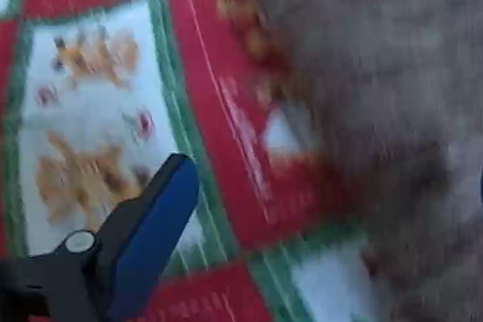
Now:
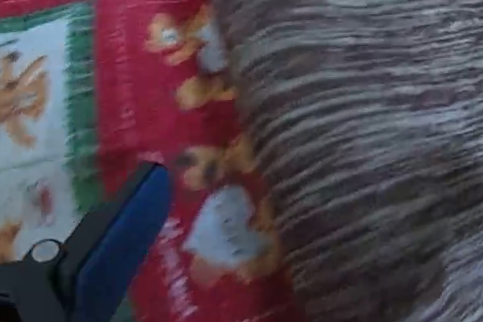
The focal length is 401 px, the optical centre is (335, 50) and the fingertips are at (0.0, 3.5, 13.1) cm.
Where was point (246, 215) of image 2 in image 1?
[309, 122]
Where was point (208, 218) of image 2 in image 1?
[279, 125]
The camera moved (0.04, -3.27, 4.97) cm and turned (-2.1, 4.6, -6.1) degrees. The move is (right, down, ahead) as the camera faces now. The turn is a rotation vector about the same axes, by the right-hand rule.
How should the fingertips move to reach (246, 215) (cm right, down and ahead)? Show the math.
Match in image 1: (309, 122)
Lens distortion: too large to triangulate
Depth ≈ 12.6 cm
Right of the camera ≈ -3.0 cm
Down from the camera ≈ 5.6 cm
From the fingertips = (right, down, depth) - fingertips = (-3.0, 5.6, 12.6) - (0.0, 3.5, 13.1) = (-3.0, 2.1, -0.5) cm
Would the fingertips close on that exact spot? no
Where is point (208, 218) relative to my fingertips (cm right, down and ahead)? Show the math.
Match in image 1: (279, 125)
Lens distortion: too large to triangulate
Depth ≈ 12.1 cm
Right of the camera ≈ -4.2 cm
Down from the camera ≈ 5.6 cm
From the fingertips = (right, down, depth) - fingertips = (-4.2, 5.6, 12.1) - (0.0, 3.5, 13.1) = (-4.2, 2.1, -1.0) cm
Would the fingertips close on that exact spot? no
